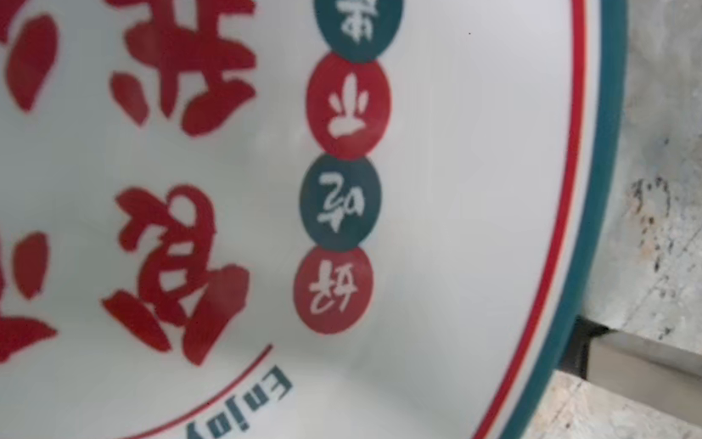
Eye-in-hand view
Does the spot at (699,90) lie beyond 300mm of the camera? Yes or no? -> No
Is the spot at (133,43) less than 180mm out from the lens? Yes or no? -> Yes
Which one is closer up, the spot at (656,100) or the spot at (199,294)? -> The spot at (199,294)
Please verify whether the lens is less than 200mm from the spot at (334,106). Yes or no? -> Yes
